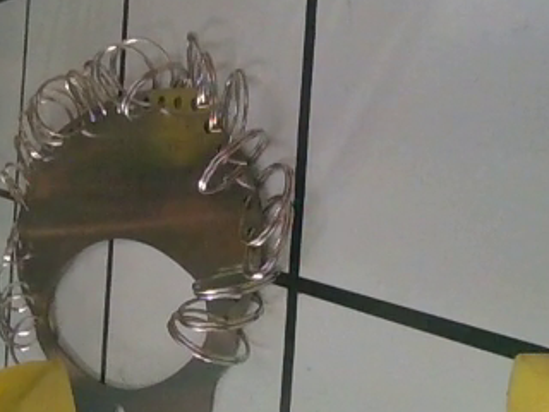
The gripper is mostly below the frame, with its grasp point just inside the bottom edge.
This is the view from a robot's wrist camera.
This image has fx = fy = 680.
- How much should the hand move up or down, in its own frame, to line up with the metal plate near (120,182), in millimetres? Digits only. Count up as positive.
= -49
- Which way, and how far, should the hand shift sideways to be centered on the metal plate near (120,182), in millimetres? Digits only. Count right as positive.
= -57
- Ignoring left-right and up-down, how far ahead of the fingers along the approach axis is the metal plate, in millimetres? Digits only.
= 142
